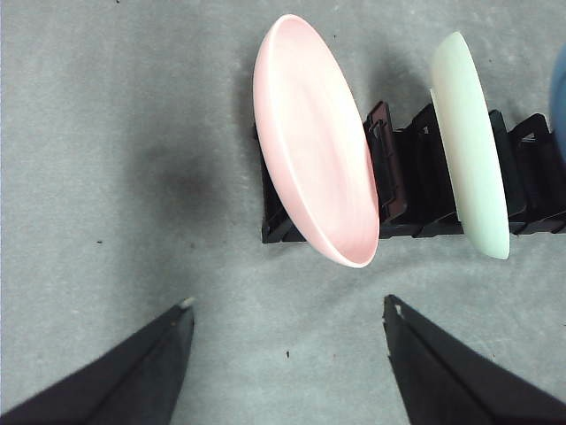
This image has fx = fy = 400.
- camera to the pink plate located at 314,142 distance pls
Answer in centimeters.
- approximately 33.2 cm
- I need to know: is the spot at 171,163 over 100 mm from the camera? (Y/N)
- Y
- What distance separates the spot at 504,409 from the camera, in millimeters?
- approximately 68 mm
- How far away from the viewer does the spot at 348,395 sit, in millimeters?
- approximately 352 mm
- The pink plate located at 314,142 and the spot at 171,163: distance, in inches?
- approximately 5.4 in
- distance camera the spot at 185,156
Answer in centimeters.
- approximately 37.7 cm
